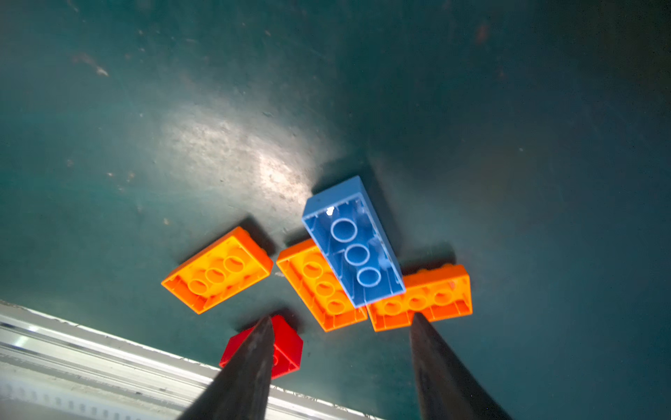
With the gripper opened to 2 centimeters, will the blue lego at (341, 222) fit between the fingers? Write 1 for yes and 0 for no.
0
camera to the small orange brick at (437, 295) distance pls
~15.6 centimeters
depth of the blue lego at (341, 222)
~12.4 centimeters
